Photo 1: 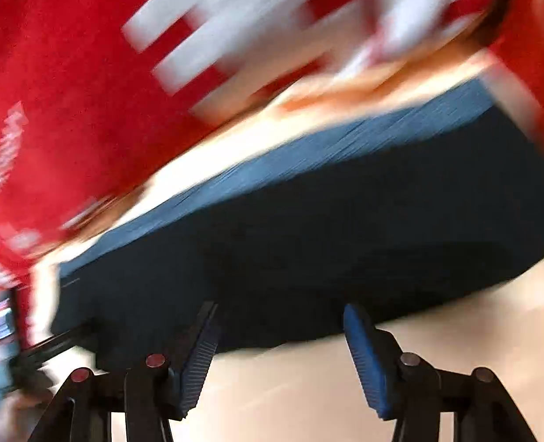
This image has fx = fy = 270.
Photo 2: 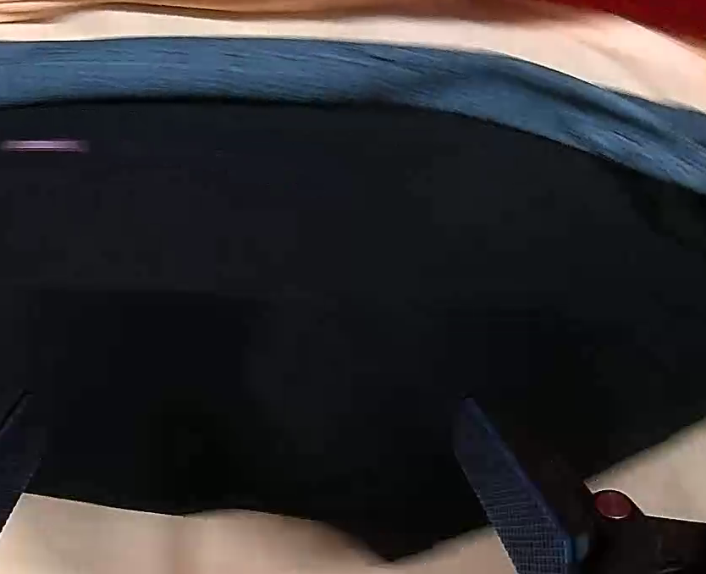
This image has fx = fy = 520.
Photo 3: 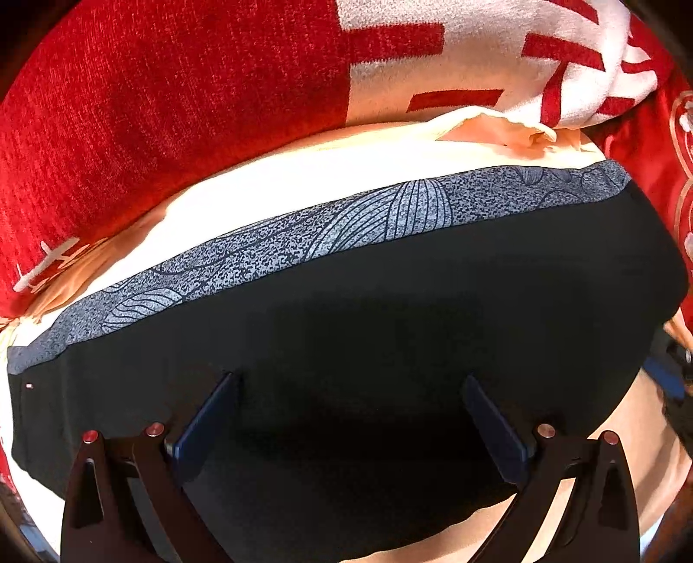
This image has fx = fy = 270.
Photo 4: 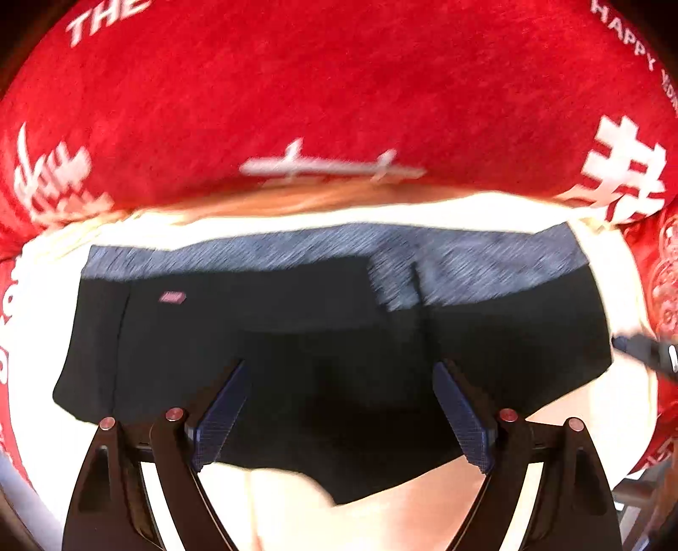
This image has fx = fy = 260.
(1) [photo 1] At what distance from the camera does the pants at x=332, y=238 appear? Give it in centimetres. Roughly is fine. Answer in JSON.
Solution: {"value_cm": 21}
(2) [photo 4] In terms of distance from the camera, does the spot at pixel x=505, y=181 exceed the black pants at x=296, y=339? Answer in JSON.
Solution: {"value": true}
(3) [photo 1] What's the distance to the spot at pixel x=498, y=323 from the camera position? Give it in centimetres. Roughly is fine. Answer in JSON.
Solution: {"value_cm": 13}
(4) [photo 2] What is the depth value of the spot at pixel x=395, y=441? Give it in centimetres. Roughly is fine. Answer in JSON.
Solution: {"value_cm": 20}
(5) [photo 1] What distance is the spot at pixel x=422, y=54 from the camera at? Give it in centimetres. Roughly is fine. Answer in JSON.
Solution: {"value_cm": 19}
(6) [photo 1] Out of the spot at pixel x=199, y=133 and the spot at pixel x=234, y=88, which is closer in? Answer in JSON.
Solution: {"value": "spot at pixel x=234, y=88"}
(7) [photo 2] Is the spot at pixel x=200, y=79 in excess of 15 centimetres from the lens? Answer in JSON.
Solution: {"value": true}
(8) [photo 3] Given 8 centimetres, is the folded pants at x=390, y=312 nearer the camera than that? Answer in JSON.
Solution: {"value": false}
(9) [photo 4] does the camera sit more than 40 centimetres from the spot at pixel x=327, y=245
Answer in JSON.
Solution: {"value": false}
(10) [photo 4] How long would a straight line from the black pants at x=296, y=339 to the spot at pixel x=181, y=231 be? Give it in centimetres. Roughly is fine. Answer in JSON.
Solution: {"value_cm": 16}
